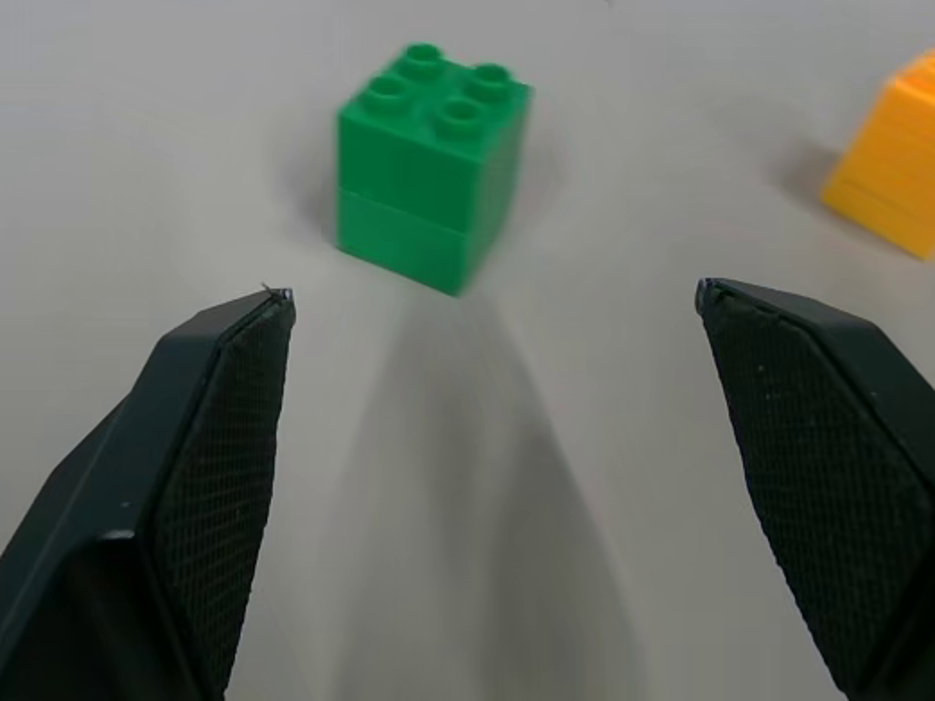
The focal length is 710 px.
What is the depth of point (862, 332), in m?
0.073
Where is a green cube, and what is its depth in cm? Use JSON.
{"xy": [433, 164], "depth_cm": 13.7}
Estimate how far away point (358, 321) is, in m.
0.154
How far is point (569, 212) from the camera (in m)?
0.183
